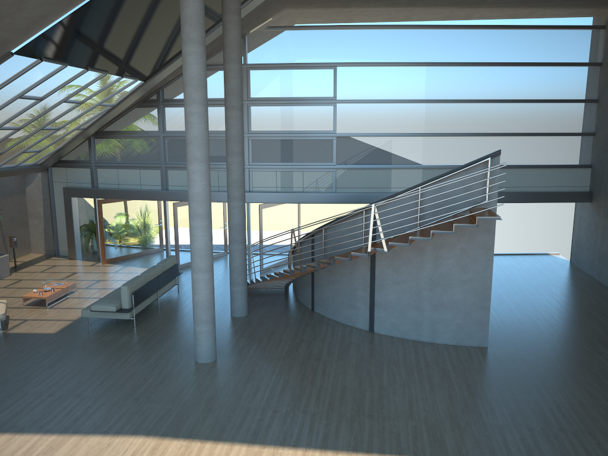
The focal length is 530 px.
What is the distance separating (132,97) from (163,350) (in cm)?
740

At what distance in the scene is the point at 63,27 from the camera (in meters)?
8.62

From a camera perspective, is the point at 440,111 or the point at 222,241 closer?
the point at 440,111

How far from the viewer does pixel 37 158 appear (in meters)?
15.2

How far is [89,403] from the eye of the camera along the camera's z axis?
781cm

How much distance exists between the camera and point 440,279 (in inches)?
384

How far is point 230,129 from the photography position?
10720mm

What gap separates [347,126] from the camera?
14.4m

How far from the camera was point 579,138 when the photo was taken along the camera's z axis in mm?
14707

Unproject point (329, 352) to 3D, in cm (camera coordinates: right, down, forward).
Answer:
(46, 227, 957)

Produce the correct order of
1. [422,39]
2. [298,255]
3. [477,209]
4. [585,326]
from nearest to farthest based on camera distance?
[477,209]
[298,255]
[585,326]
[422,39]

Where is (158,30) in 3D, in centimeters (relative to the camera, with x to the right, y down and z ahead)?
(-298, -405, 1081)

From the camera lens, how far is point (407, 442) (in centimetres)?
681

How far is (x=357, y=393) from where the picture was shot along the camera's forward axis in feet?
26.5

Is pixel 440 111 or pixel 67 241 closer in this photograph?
pixel 440 111

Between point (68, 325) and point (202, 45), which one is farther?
point (68, 325)

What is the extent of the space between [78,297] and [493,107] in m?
11.9

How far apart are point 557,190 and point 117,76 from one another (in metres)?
12.0

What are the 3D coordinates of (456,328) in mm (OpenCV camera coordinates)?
(2842, 1867, 9826)

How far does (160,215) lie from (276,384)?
10440mm

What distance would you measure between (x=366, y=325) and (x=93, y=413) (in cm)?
530

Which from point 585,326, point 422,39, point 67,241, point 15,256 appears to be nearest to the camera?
point 585,326

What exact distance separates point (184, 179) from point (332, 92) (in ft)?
16.0
